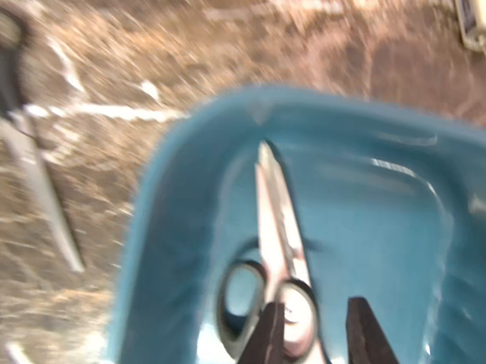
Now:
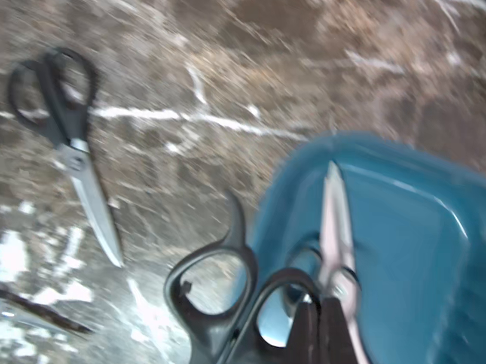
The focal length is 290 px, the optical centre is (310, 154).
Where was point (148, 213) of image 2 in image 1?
[24, 250]
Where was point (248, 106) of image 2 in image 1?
[141, 85]
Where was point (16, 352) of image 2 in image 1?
out of view
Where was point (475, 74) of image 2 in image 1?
[434, 0]
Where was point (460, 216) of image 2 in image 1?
[436, 186]
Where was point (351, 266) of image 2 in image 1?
[303, 275]
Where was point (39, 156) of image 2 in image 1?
out of view
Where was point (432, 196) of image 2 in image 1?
[399, 166]
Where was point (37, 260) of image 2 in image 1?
out of view
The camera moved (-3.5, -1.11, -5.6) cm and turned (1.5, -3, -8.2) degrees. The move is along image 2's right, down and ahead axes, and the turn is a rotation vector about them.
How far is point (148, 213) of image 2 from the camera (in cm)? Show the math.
In image 1: (24, 250)
Lens distortion: small, but non-square pixels can throw off triangulation
Depth ≈ 23.3 cm
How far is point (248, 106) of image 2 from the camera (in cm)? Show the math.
In image 1: (141, 85)
Lens distortion: small
With the camera's turn undone = (141, 85) rotated by (-1.5, 3, 8.2) degrees = (172, 73)
Disparity in x = 172 − 248 = -76 px
Pixels from centre = 172 − 310 = -138 px
Depth = (focal length × move right − pixels from centre × move ahead) / disparity = (290 × (-3.5) − (-138) × (-5.6)) / (-76) = (-1015 − 772.8) / (-76) = -1787.8 / (-76) = 23.5 cm
